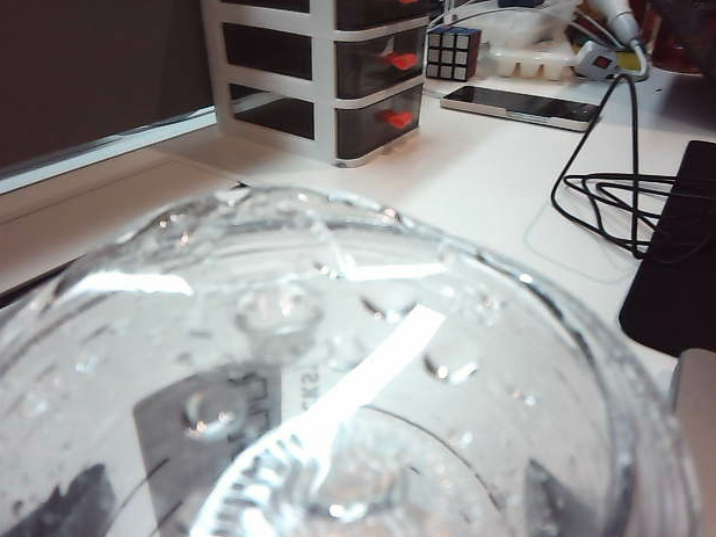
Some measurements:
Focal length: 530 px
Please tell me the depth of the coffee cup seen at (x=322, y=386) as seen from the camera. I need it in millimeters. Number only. 238
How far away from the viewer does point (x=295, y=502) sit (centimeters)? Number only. 19.0
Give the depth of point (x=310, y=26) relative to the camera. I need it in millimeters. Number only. 405
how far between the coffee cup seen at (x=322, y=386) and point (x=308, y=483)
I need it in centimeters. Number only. 4.9
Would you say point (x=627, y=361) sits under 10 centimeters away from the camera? no
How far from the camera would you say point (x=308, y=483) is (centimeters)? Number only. 19.7
